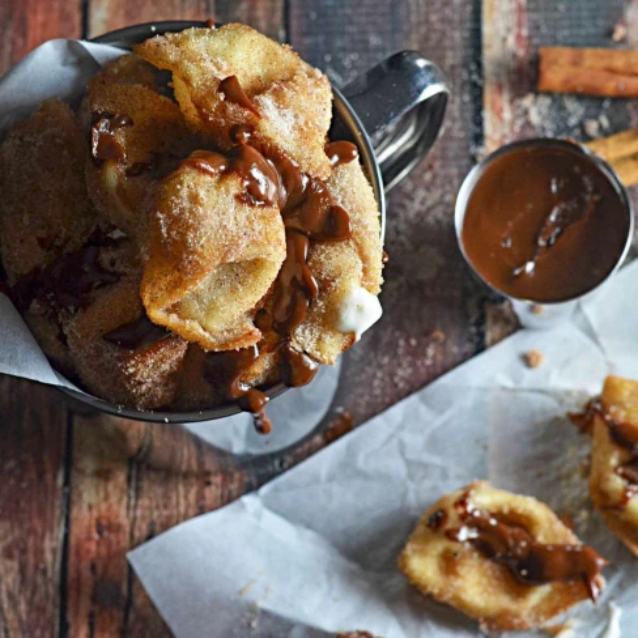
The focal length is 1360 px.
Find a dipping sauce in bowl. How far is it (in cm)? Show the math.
Pixel: (544, 220)
Endpoints: (456, 211), (630, 232)
Size in pixels = √((630 - 456)² + (232 - 211)²) = 175 px
Real size ≈ 5.7 cm
Distance from the camera = focal length × real size / size in pixels = 1360 × 5.7 / 175 = 44.3 cm
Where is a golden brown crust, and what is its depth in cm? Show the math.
Pixel: (485, 574)
Endpoints: (408, 541), (587, 592)
Size in pixels = √((587 - 408)² + (592 - 541)²) = 186 px
Real size ≈ 6.0 cm
Distance from the camera = focal length × real size / size in pixels = 1360 × 6.0 / 186 = 43.9 cm
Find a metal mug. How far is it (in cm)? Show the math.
Pixel: (354, 119)
Endpoints: (103, 409), (421, 56)
Size in pixels = √((421 - 103)² + (409 - 56)²) = 475 px
Real size ≈ 13.1 cm
Distance from the camera = focal length × real size / size in pixels = 1360 × 13.1 / 475 = 37.5 cm
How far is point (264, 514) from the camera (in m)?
0.45
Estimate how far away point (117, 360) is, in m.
0.35
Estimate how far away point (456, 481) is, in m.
0.46
